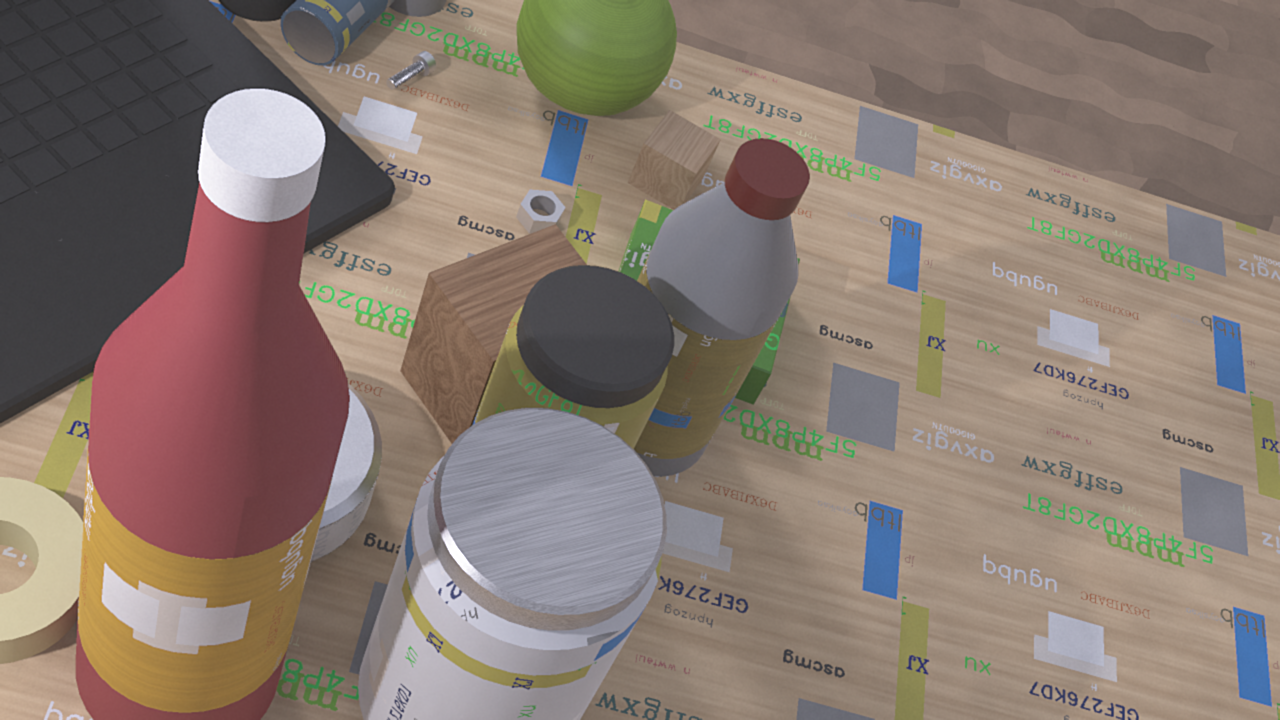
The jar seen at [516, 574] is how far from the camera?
The depth of the jar seen at [516, 574] is 0.571 meters.

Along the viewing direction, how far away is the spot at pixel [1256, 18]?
Seen from the camera, the spot at pixel [1256, 18] lies at a depth of 2.251 meters.

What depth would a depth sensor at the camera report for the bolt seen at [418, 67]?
The distance from the camera to the bolt seen at [418, 67] comes out to 0.890 meters.

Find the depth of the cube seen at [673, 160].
Along the camera's viewing axis, the cube seen at [673, 160] is 0.870 meters out.

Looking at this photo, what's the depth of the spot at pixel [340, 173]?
From where the picture was taken, the spot at pixel [340, 173] is about 0.830 meters away.

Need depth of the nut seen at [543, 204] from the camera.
In this image, the depth of the nut seen at [543, 204] is roughly 0.864 meters.

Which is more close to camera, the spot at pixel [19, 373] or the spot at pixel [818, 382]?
Comparing the spot at pixel [19, 373] with the spot at pixel [818, 382], the nearer to the camera is the spot at pixel [19, 373].

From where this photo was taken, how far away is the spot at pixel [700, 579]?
Looking through the camera, the spot at pixel [700, 579] is about 0.768 meters away.

